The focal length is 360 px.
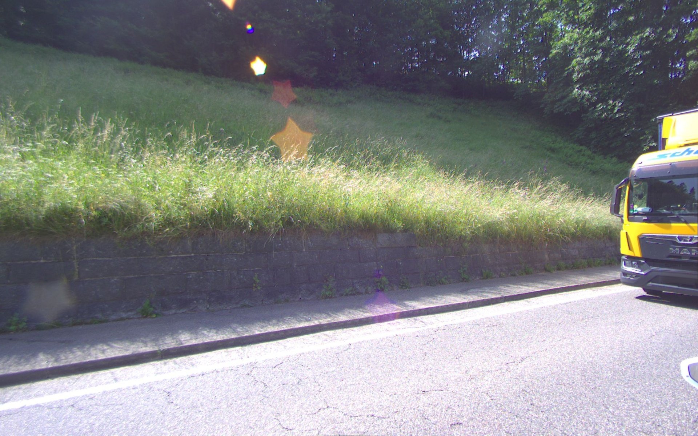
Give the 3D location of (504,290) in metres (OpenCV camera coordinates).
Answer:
(3.12, 1.38, 7.33)

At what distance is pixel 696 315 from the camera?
5.89m

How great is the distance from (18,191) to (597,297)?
9.97m

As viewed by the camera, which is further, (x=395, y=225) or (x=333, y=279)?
(x=395, y=225)

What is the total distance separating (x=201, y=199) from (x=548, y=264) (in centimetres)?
957

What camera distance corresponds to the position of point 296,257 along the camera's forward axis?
6.68 m

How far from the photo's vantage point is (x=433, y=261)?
838 cm

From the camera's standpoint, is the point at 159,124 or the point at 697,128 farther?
the point at 159,124

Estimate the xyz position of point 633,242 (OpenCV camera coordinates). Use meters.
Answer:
(5.95, 0.45, 7.55)

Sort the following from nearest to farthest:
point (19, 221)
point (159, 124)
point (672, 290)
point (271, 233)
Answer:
point (19, 221) < point (271, 233) < point (672, 290) < point (159, 124)

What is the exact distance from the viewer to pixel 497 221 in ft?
31.2

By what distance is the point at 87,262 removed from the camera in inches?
201

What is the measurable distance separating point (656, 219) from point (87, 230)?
33.5ft

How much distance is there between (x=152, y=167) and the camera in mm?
6798

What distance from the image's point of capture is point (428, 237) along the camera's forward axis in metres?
8.53

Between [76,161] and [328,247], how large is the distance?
4489 millimetres

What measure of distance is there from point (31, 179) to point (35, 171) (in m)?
0.31

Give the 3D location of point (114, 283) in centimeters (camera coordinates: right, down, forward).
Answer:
(-344, 87, 519)

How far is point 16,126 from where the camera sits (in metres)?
7.69

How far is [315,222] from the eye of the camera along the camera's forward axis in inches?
282

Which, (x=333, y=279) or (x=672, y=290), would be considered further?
(x=672, y=290)

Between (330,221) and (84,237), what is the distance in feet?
13.3

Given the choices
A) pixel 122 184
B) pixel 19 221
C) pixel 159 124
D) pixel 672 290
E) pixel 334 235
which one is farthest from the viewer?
pixel 159 124
